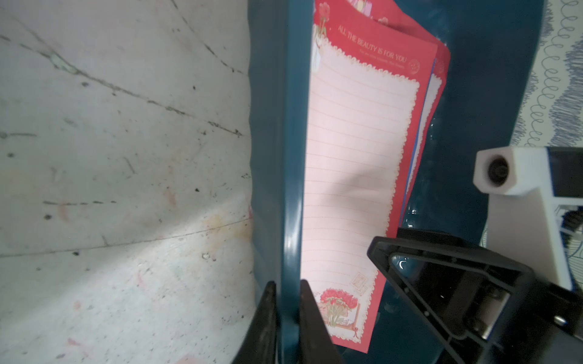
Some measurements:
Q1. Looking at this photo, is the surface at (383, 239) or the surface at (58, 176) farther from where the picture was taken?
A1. the surface at (383, 239)

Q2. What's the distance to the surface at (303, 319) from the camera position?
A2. approx. 7.1cm

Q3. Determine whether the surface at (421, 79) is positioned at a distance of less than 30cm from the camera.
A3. yes

